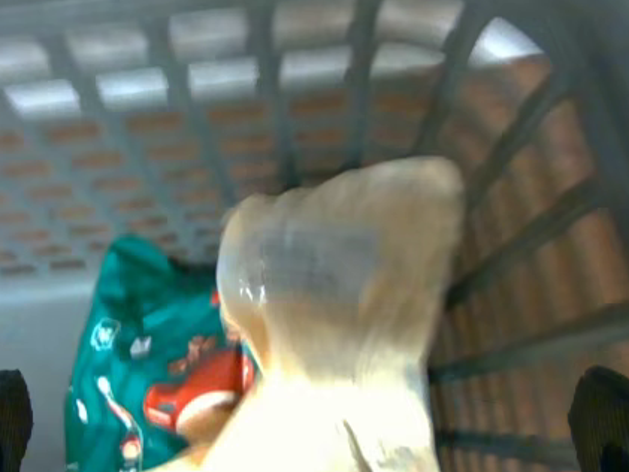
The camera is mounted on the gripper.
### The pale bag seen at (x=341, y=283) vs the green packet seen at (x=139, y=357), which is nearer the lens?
the pale bag

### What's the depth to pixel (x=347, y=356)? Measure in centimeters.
20.5 cm

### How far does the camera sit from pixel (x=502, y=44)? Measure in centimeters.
16.6 cm

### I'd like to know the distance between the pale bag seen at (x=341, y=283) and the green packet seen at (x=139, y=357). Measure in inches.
5.0 in

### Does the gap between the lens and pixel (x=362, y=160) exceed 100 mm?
yes

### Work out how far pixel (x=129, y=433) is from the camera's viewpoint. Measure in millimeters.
254 mm

